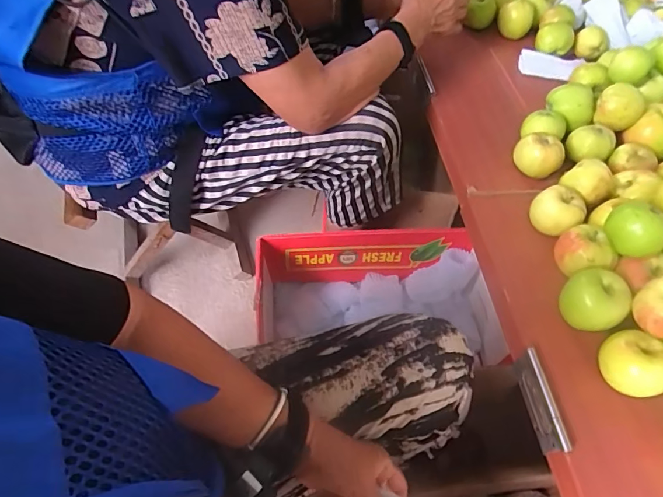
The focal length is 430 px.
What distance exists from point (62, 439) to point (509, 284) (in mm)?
478

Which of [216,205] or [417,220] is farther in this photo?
[417,220]

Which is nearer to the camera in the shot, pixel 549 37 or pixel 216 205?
pixel 216 205

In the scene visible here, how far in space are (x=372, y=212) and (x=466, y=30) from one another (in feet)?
1.448

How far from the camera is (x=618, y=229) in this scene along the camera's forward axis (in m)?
0.478

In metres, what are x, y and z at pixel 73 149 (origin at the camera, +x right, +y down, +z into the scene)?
(-0.348, -0.133, 0.574)

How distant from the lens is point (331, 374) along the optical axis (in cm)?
42.2

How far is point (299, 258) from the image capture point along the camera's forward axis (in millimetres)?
784

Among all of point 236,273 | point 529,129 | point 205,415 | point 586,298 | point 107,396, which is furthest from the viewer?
point 236,273

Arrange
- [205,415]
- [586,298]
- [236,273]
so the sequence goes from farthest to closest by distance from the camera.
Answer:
[236,273], [586,298], [205,415]

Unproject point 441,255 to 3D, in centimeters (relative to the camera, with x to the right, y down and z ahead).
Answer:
(20.1, 1.2, 77.6)

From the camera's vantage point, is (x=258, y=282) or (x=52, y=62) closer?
(x=52, y=62)

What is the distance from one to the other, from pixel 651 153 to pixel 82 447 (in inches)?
28.95

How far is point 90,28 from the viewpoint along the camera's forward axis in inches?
18.23

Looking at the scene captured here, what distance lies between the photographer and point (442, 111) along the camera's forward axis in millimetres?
700

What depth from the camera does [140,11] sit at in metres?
0.435

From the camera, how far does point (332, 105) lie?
547mm

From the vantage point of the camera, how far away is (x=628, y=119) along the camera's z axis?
61.9 cm

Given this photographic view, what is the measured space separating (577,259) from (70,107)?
2.104ft

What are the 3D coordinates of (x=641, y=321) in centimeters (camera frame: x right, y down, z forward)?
(32.0, 7.5, 44.0)

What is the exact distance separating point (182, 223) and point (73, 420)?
47.7cm

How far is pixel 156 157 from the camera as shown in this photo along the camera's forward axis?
600 mm

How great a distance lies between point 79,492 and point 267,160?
1.563ft
